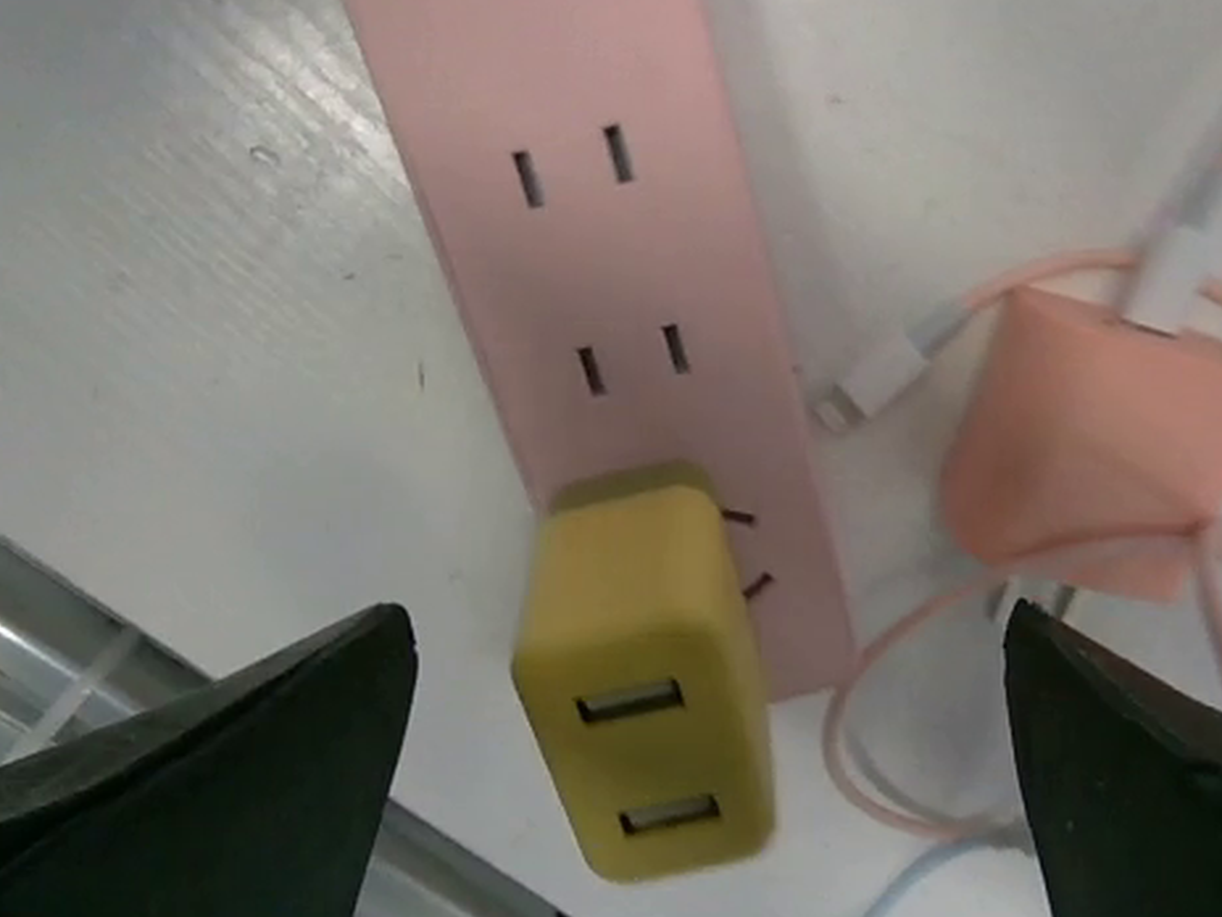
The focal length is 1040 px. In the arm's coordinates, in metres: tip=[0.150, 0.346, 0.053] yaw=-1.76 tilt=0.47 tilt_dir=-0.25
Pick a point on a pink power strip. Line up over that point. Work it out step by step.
Pink power strip: at (528, 22)
Going straight down, the gripper lands at: (703, 634)
Error right in the picture ≈ -0.021 m
Error up in the picture ≈ 0.081 m
Picture right, in the arm's axes = (cos(yaw), sin(yaw)) = (cos(-1.76), sin(-1.76)) = (-0.188, -0.982)
Picture up, in the arm's axes = (-sin(yaw), cos(yaw)) = (0.982, -0.188)
Move = error right × picture right + error up × picture up = -0.021 × (-0.188, -0.982) + 0.081 × (0.982, -0.188) = (0.083, 0.005) m
Goal = tip + move = (0.150, 0.346) + (0.083, 0.005) = (0.233, 0.351) m
Distance to move = √(0.083² + 0.005²) = 0.083 m
Lined up already (within 0.02 m)? 0.083 ≥ 0.02, so no
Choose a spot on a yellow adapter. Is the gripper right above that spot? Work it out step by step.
Yellow adapter: at (641, 681)
Going straight down, the gripper lands at: (703, 634)
Error right in the picture ≈ -0.007 m
Error up in the picture ≈ 0.010 m (as if seen from straight overhead; perspective puts the point's pixel below the landing spot)
Picture right, in the arm's axes = (cos(yaw), sin(yaw)) = (cos(-1.76), sin(-1.76)) = (-0.188, -0.982)
Picture up, in the arm's axes = (-sin(yaw), cos(yaw)) = (0.982, -0.188)
Move = error right × picture right + error up × picture up = -0.007 × (-0.188, -0.982) + 0.010 × (0.982, -0.188) = (0.011, 0.005) m
Goal = tip + move = (0.150, 0.346) + (0.011, 0.005) = (0.161, 0.351) m
Distance to move = √(0.011² + 0.005²) = 0.012 m
Lined up (within 0.02 m)? 0.012 < 0.02, so yes
